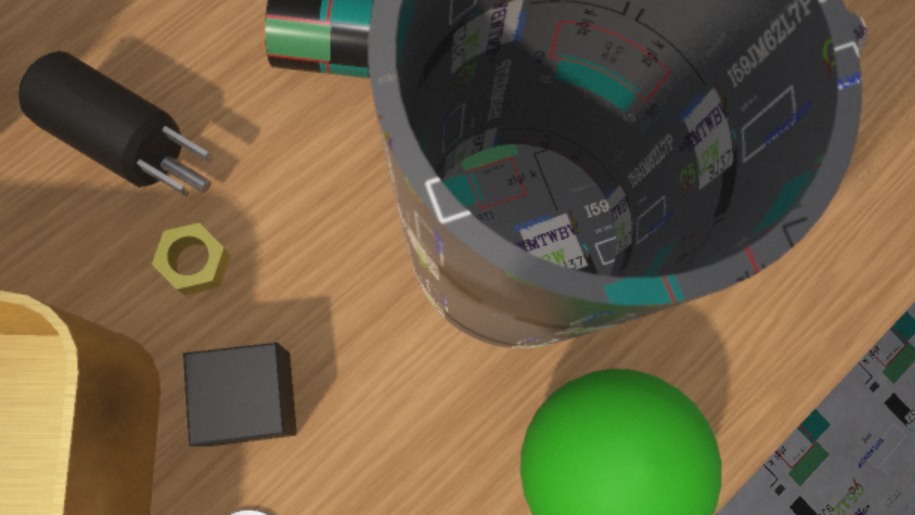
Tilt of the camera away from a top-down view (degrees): 15
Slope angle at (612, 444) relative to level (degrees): 23
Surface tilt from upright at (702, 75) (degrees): 4
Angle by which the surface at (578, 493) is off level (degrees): 39
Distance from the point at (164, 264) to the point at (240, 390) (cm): 5.2
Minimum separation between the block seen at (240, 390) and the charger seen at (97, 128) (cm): 4.9
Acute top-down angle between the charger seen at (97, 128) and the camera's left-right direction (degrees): 31
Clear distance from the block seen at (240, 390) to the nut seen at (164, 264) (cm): 2.3
